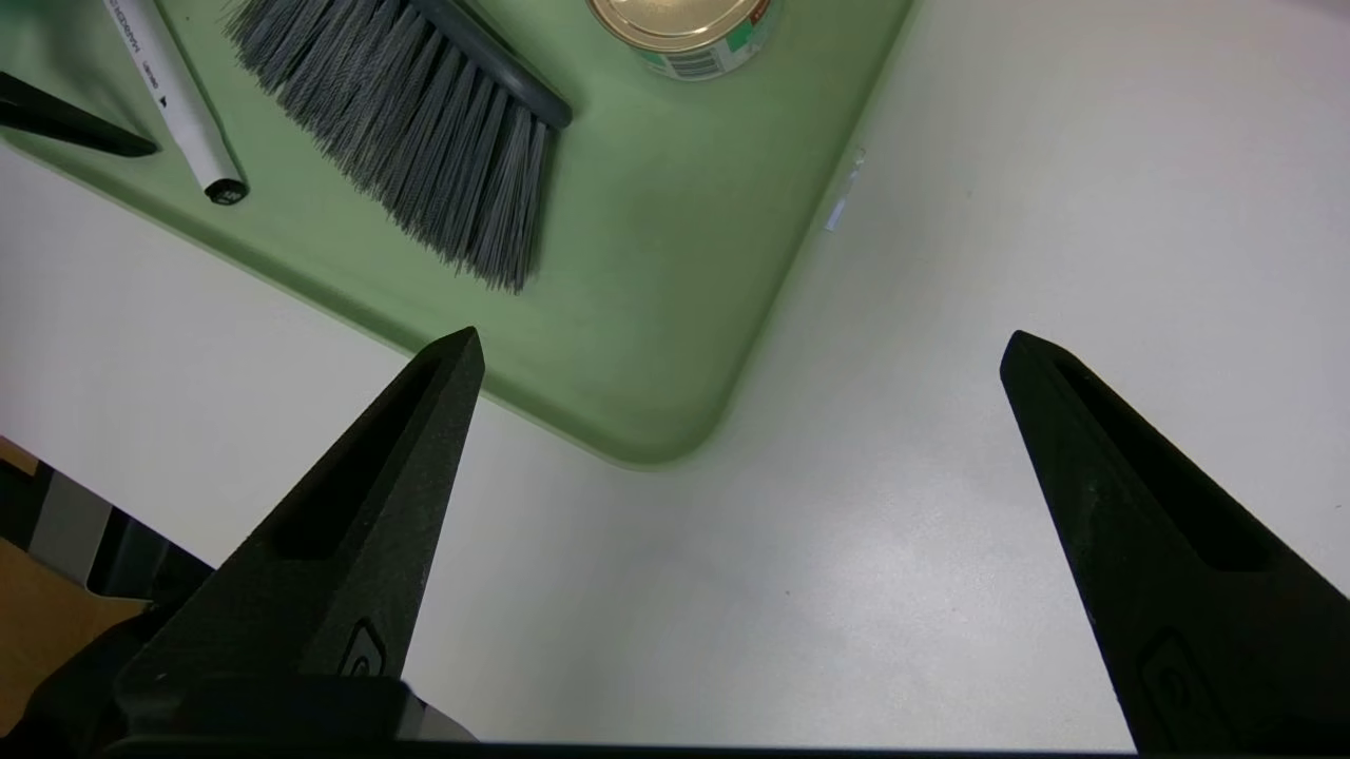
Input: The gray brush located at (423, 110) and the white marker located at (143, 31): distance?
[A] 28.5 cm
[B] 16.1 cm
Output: B
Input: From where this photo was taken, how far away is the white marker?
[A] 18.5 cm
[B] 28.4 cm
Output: B
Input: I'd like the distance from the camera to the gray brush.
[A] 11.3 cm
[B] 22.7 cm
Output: B
